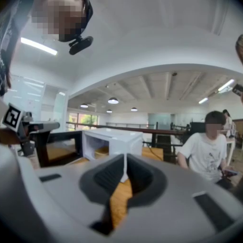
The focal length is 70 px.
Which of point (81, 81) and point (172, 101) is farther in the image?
point (172, 101)

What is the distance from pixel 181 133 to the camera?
839 millimetres

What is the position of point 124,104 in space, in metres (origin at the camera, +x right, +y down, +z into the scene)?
(0.282, -1.614, 6.527)

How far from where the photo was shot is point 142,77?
339.2 cm

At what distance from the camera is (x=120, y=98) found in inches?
235.95

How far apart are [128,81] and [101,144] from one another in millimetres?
4232

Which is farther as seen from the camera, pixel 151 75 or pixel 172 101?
pixel 172 101

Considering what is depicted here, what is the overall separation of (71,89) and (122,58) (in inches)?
103.09

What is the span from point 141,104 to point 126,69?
15.606 ft

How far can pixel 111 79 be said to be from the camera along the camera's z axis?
1.612 metres

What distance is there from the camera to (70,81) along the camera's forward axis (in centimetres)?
260.8

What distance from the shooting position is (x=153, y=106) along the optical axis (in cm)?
530.9

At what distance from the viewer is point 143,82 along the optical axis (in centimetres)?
377.1

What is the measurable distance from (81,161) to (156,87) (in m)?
5.200

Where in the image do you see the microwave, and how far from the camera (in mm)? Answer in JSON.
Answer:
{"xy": [113, 139], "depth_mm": 346}

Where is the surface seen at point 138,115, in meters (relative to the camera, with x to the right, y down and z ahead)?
(1.441, -0.534, 5.827)

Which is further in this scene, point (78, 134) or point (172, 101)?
point (172, 101)

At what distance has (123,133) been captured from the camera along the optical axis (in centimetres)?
48.8
